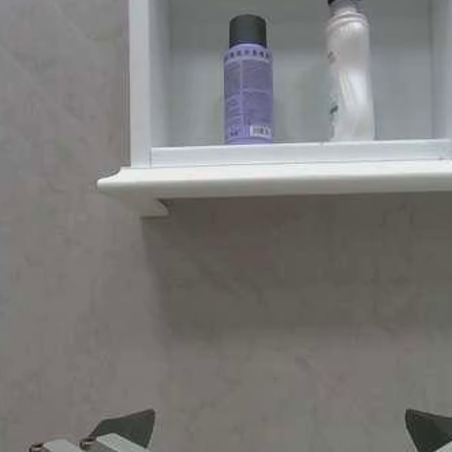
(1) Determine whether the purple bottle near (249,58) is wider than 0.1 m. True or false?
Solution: false
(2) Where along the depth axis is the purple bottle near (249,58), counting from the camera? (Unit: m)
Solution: 0.465 m
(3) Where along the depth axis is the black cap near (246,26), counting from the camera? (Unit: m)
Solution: 0.469 m
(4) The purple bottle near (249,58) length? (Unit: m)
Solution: 0.115 m
